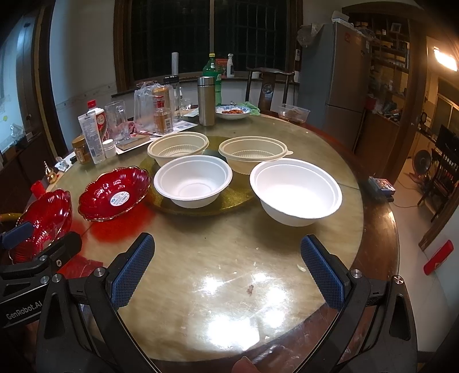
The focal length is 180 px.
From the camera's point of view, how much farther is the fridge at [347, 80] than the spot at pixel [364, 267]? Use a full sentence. The range offset of the fridge at [347, 80] beyond the spot at pixel [364, 267] is 862 millimeters.
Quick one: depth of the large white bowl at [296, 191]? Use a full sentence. The distance from the camera to the large white bowl at [296, 191] is 301 millimeters.
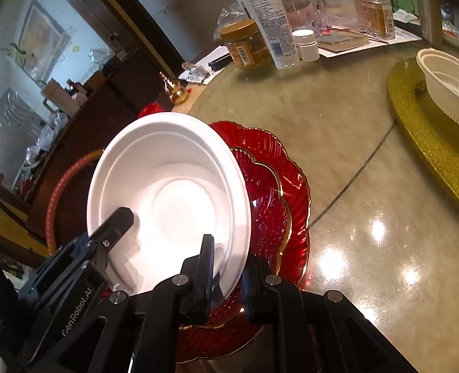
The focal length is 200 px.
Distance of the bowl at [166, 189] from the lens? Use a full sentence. The picture puts the bowl at [166, 189] at a depth of 160 millimeters.
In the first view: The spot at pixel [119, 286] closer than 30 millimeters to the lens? No
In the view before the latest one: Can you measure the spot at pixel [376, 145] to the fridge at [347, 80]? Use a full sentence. Taking depth into account, the spot at pixel [376, 145] and the fridge at [347, 80] are 764 millimeters apart.
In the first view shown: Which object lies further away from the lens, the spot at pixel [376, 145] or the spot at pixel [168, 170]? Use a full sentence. Checking the spot at pixel [376, 145] against the spot at pixel [168, 170], the farther from the camera turns out to be the spot at pixel [376, 145].
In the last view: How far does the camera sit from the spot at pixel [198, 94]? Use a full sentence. The z-distance from the camera to the spot at pixel [198, 94] is 402 millimeters.
